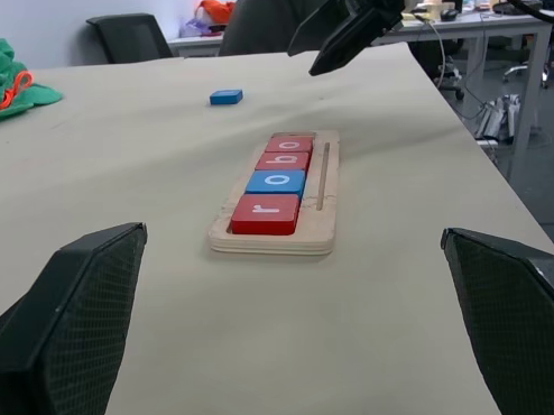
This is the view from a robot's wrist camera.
Next: pixel (92, 360) or pixel (316, 97), which is closer to the camera? Tell me briefly.
Going with pixel (92, 360).
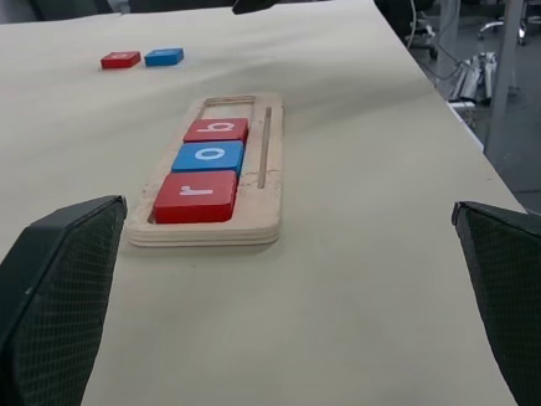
Next: pixel (36, 319) or pixel (305, 111), which is closer to the camera? Tell me briefly.
Going with pixel (36, 319).
